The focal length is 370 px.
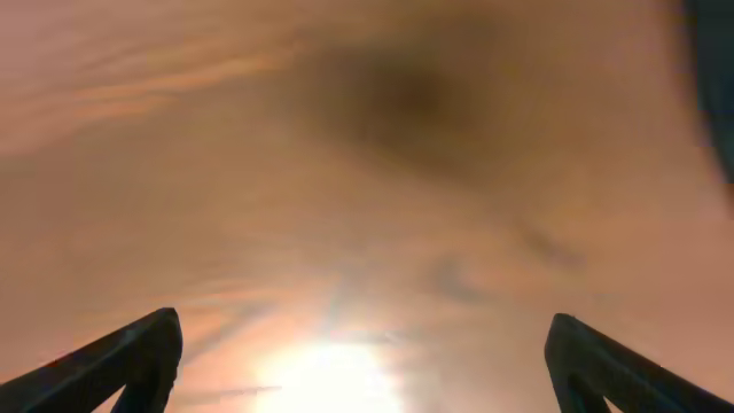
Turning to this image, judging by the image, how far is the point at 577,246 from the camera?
270 millimetres

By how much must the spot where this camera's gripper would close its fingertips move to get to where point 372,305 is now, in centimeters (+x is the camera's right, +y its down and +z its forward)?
(0.7, 4.0, 18.2)

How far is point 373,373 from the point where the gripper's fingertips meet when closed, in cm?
19.9

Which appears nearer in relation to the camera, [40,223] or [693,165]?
[693,165]

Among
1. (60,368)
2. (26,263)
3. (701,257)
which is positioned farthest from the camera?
(26,263)

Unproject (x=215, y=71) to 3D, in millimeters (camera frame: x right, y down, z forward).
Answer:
(-122, -110, 305)

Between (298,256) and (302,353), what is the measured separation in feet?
0.238

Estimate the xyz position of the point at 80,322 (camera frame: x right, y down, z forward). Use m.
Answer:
(-0.225, 0.094, 0.293)

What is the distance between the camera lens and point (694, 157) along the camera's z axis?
0.270 meters

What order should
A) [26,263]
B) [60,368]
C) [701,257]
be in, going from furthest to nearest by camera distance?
1. [26,263]
2. [701,257]
3. [60,368]

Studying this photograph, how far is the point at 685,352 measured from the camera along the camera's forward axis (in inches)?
10.16

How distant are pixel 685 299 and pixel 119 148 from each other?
446 mm

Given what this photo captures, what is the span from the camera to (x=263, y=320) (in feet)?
0.926

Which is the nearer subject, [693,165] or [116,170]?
[693,165]

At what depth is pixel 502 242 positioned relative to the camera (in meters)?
0.275

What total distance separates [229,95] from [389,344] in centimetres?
23.2

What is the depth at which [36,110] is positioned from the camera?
12.35 inches

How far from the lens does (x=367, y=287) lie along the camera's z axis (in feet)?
0.915

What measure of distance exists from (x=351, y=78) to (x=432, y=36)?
0.073 meters

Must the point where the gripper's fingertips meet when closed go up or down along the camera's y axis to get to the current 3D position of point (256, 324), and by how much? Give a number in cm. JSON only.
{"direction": "down", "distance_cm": 5.6}

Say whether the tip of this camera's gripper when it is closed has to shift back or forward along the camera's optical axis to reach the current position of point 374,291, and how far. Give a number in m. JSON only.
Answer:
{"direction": "forward", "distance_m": 0.183}

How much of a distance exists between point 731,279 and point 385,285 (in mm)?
243

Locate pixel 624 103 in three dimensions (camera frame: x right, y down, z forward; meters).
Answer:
(0.197, -0.076, 0.278)

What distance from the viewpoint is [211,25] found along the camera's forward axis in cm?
30.9

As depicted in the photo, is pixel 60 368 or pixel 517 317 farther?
pixel 517 317

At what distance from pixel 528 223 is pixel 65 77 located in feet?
1.304

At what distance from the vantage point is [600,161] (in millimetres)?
275
